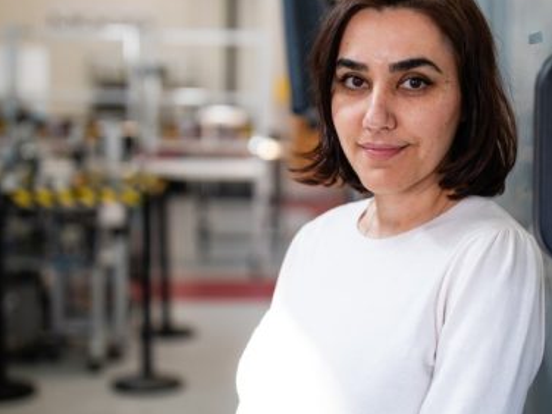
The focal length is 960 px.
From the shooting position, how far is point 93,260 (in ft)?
16.6

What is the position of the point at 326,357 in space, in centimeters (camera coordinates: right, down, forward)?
(6, 18, 113)

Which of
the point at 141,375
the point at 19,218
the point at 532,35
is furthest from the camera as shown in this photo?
the point at 19,218

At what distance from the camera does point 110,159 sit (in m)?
5.28

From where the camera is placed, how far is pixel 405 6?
1.11 m

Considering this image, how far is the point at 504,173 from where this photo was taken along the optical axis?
1.15 m

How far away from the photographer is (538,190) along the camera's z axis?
1009mm

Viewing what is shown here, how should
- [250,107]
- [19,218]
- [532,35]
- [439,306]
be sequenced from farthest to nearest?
[250,107] → [19,218] → [532,35] → [439,306]

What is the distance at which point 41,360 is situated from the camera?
5.14 metres

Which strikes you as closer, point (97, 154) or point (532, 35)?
point (532, 35)

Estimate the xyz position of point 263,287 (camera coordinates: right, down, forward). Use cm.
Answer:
(-9, 60, 718)

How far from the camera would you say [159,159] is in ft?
27.5

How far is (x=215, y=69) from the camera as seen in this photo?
41.5 ft

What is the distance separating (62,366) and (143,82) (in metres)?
2.02

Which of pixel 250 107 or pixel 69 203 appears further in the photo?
pixel 250 107

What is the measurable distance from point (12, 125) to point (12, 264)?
798 mm

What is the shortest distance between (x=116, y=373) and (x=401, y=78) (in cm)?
399

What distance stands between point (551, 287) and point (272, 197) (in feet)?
25.5

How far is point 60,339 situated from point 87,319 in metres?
0.18

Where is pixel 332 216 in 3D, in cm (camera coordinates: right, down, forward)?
(8, 1, 130)

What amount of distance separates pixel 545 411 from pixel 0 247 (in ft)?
11.8

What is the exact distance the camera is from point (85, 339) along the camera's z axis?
17.9ft
